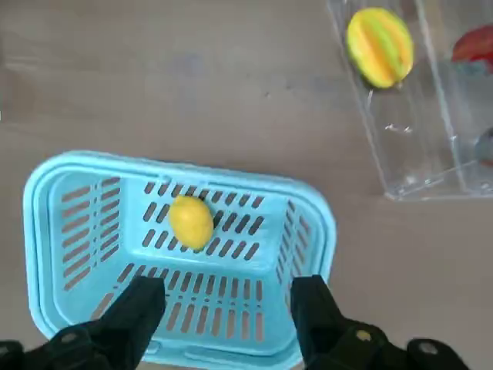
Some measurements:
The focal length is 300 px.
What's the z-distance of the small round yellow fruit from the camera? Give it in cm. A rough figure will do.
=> Its depth is about 46 centimeters.
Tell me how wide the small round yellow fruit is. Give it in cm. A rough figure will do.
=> The small round yellow fruit: about 8 centimeters.
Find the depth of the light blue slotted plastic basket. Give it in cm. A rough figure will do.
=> 34 centimeters or so.
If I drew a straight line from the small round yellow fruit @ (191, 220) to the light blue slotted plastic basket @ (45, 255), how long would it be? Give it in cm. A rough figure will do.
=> approx 19 centimeters
